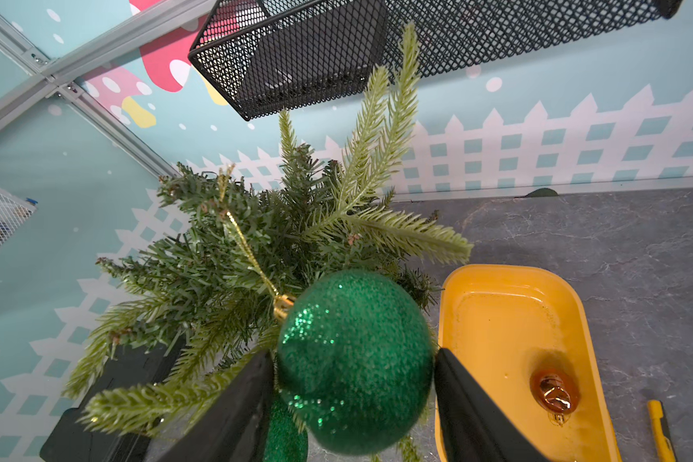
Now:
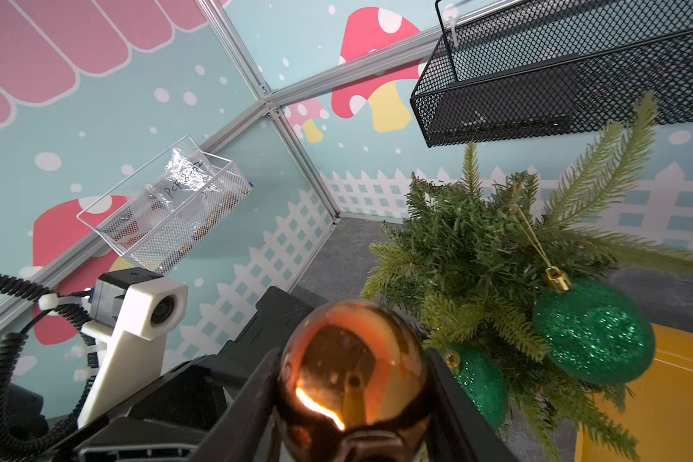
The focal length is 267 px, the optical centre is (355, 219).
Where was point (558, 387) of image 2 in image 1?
hidden
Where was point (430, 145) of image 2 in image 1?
[247, 118]
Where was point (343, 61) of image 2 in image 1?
[136, 11]
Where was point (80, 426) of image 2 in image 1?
out of view
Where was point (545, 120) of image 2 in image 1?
[351, 75]
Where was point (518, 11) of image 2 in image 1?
out of view
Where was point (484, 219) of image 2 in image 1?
[248, 221]
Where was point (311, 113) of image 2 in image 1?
[125, 88]
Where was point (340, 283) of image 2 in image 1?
hidden
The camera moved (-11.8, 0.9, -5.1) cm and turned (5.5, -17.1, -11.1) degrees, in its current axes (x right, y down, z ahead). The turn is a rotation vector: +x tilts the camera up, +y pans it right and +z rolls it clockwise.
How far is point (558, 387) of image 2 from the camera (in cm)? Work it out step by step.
Same point in image 1: hidden, so can't triangulate
Depth by eye ≈ 21.8 cm
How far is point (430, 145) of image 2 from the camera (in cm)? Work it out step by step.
Same point in image 1: (247, 118)
Lens distortion: small, but non-square pixels can throw off triangulation
Depth by eye ≈ 39.5 cm
